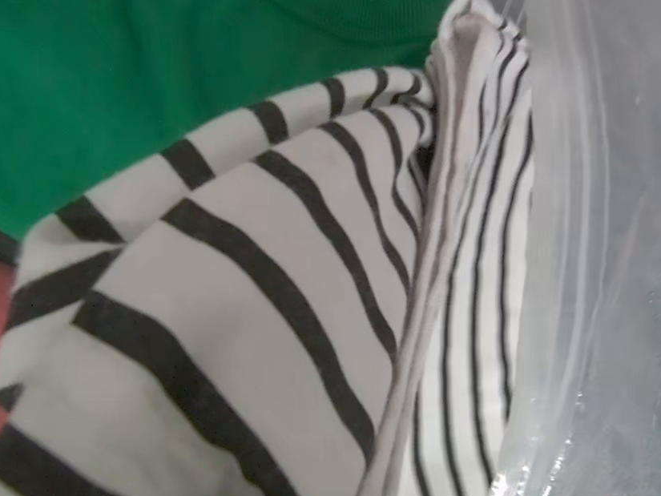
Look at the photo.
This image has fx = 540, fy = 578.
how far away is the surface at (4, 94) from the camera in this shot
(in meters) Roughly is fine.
It's roughly 0.23 m from the lens.

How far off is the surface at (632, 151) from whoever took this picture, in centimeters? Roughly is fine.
29 cm.

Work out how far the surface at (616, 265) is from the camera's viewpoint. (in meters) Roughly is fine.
Roughly 0.29 m from the viewpoint.

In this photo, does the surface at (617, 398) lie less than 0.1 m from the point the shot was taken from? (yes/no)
no

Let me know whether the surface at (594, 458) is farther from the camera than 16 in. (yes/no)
no

